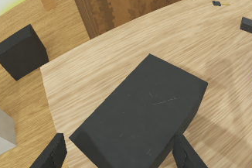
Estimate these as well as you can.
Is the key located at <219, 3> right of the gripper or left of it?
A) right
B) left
A
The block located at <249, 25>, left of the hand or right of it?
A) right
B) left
A
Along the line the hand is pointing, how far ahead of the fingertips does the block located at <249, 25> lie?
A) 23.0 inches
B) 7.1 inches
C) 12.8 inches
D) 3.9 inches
B
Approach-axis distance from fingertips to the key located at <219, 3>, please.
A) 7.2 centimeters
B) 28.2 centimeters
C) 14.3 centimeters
B
